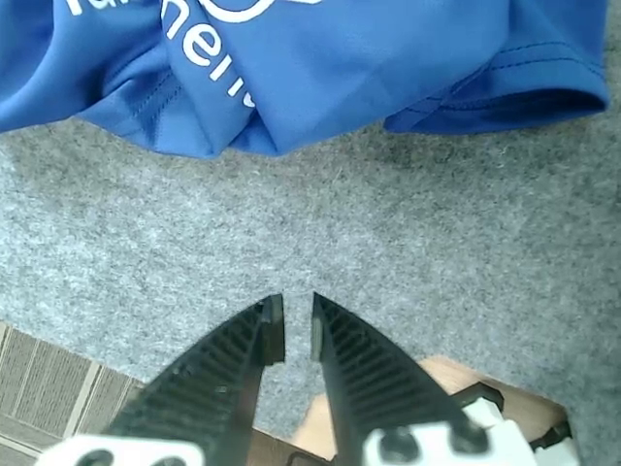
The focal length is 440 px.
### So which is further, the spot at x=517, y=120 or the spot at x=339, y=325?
the spot at x=517, y=120

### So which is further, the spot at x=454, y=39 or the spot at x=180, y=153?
the spot at x=180, y=153

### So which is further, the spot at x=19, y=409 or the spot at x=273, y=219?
the spot at x=19, y=409

